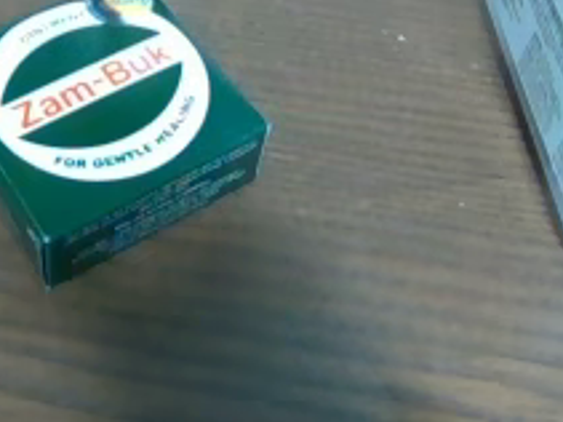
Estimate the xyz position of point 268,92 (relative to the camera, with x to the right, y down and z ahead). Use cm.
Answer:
(-0.5, -3.4, 25.1)

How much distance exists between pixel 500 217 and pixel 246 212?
6.7 centimetres

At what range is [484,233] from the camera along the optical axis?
0.786 ft

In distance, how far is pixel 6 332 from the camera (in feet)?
0.654

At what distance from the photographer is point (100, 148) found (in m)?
0.202

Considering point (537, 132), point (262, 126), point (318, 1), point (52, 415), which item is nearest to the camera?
point (52, 415)

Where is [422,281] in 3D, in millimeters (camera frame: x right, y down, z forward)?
(34, 18, 229)

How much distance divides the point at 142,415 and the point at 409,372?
0.064m

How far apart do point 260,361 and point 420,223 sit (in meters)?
0.060

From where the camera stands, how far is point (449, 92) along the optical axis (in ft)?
0.861

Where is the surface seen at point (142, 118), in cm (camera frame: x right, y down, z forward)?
(-3.4, -2.2, 20.8)

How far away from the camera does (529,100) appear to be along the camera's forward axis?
0.252 m

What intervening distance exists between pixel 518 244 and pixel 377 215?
1.46 inches

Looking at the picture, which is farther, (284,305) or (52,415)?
(284,305)

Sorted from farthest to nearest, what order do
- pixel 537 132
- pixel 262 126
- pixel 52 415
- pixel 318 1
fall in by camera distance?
pixel 318 1 > pixel 537 132 > pixel 262 126 > pixel 52 415

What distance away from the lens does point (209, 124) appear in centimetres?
21.2

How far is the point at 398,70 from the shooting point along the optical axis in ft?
0.864

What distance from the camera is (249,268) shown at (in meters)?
0.221

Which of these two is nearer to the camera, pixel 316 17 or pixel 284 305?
pixel 284 305

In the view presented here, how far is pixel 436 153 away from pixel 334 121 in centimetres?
2.9

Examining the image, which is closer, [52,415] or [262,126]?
[52,415]

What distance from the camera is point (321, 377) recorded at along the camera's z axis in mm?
210
